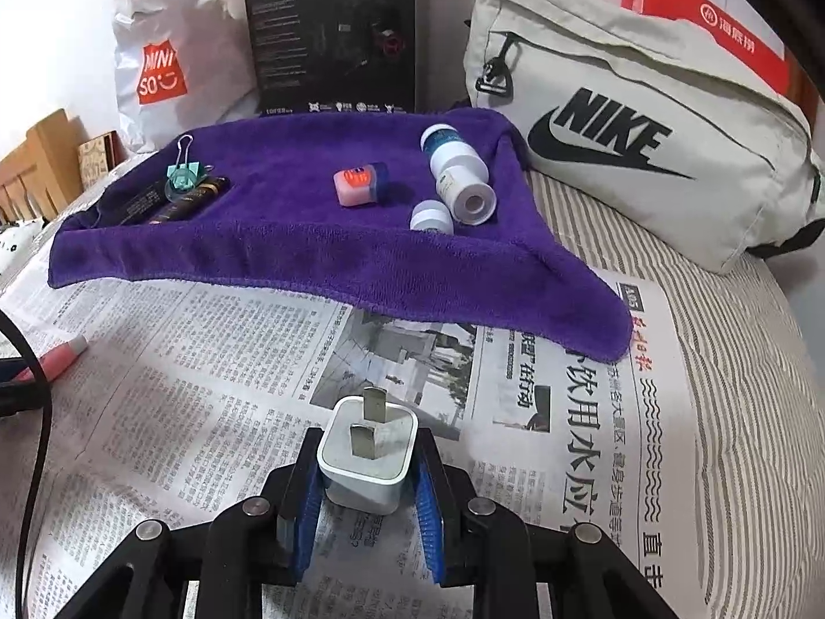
Q1. Is the white charger plug @ x=366, y=446 small enough across to fit a 60 millimetres opening? (Y/N)
A1. Y

Q2. Of the white charger plug @ x=366, y=446 and the Nike bag @ x=627, y=107, which is a longer way from the camera?
A2. The Nike bag

